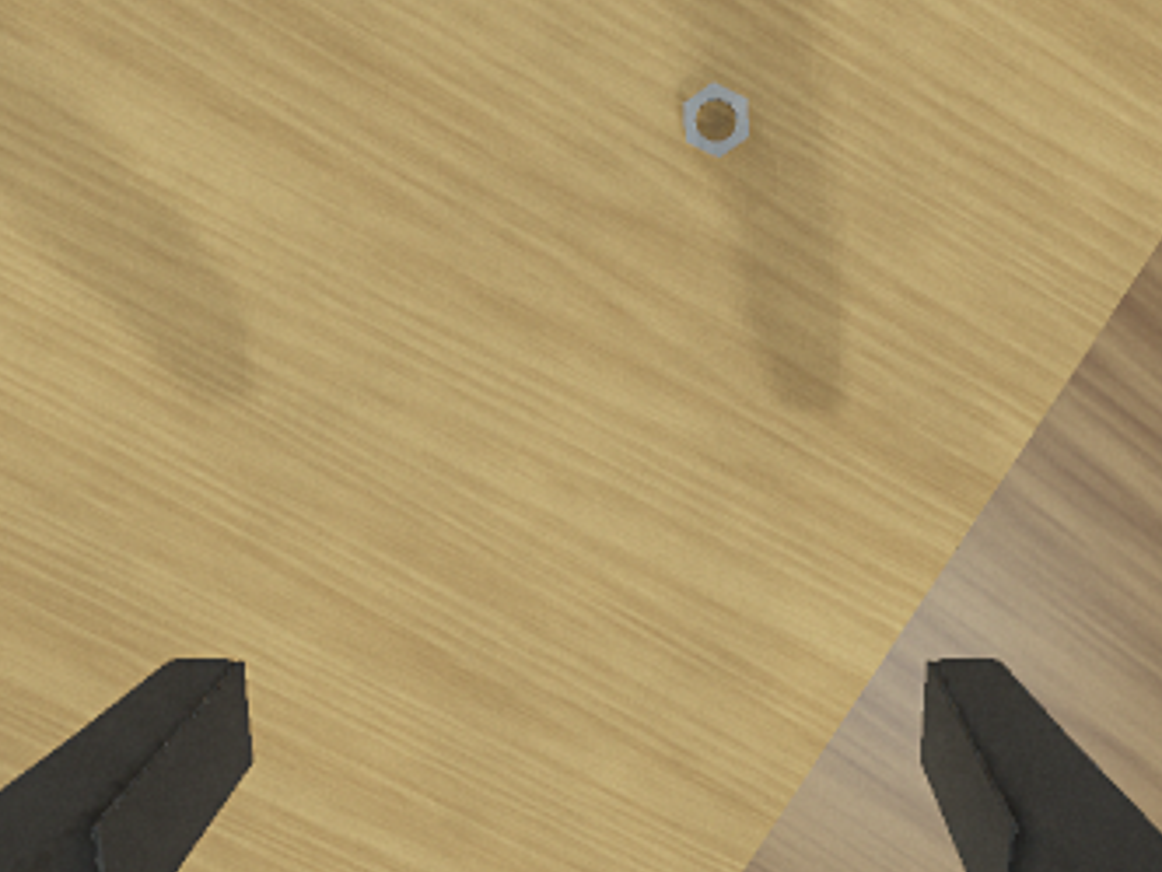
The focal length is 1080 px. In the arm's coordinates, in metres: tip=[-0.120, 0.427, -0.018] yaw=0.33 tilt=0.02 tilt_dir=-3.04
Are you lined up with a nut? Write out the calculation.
Nut: at (715, 96)
Going straight down, the gripper lands at: (621, 544)
Error right in the image ~ 0.015 m
Error up in the image ~ 0.073 m
Image right, in the arm's axes = (cos(yaw), sin(yaw)) = (cos(0.33), sin(0.33)) = (0.946, 0.324)
Image up, in the arm's axes = (-sin(yaw), cos(yaw)) = (-0.324, 0.946)
Move = error right * image right + error up * image up = 0.015 * (0.946, 0.324) + 0.073 * (-0.324, 0.946) = (-0.009, 0.074) m
Goal = tip + move = (-0.120, 0.427) + (-0.009, 0.074) = (-0.129, 0.501) m
Length of the move = sqrt((-0.009)**2 + 0.074**2) = 0.075 m
Lined up (within 0.02 m)? 0.075 >= 0.02, so no
